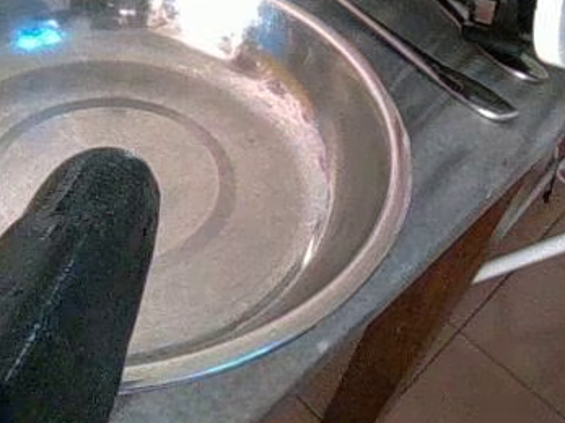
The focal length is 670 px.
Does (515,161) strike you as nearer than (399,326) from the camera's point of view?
Yes

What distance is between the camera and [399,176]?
0.184 meters

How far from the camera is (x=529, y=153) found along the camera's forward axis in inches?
9.72

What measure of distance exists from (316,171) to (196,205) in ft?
0.131

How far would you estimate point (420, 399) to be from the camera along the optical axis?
38.43 inches

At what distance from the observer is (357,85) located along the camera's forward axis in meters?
0.213

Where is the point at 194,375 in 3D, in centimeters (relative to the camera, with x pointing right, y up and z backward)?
(-1.7, -3.3, -13.7)

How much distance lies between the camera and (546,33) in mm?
240

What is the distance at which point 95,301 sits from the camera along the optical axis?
78 millimetres

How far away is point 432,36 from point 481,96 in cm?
4.4

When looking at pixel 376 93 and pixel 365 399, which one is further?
pixel 365 399

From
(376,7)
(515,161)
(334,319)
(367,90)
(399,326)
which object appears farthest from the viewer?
(399,326)

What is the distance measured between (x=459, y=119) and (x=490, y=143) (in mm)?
15

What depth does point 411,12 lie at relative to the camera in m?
0.298

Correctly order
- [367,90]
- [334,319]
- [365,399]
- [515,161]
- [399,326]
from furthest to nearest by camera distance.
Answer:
[365,399] → [399,326] → [515,161] → [367,90] → [334,319]

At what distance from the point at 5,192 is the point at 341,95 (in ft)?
0.348

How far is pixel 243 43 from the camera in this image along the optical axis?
9.17 inches

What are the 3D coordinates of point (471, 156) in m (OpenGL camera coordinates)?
(0.069, 0.020, -0.237)

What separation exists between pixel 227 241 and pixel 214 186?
2.1cm

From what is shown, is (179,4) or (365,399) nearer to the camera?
(179,4)

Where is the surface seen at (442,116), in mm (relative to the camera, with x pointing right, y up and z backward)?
(62, 37, -249)

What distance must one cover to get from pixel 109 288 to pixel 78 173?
17mm

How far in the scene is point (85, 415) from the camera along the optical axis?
7.8cm
